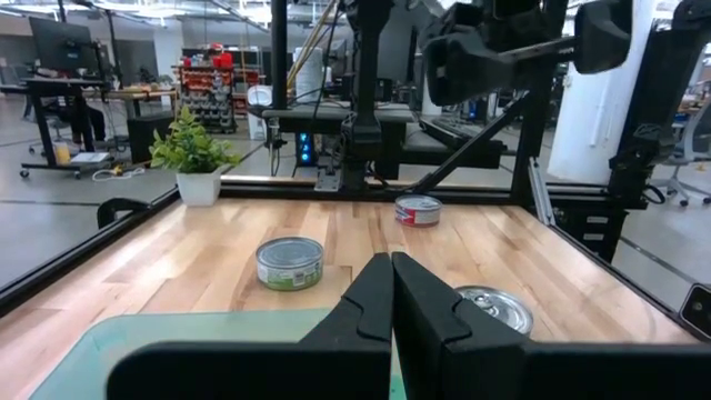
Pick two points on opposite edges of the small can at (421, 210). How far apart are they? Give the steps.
Real span ≈ 7.9 cm
Endpoints: (396, 210), (440, 210)
Apparent span = 440 - 396 = 44 px
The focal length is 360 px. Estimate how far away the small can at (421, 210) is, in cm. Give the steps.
Depth = focal length · real span / apparent span = 360 · 7.9 / 44 = 64.6 cm
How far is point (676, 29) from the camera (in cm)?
67.7
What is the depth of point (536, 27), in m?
0.341
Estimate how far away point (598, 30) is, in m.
0.296
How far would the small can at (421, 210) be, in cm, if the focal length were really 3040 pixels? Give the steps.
Depth = focal length · real span / apparent span = 3040 · 7.9 / 44 = 545.8 cm
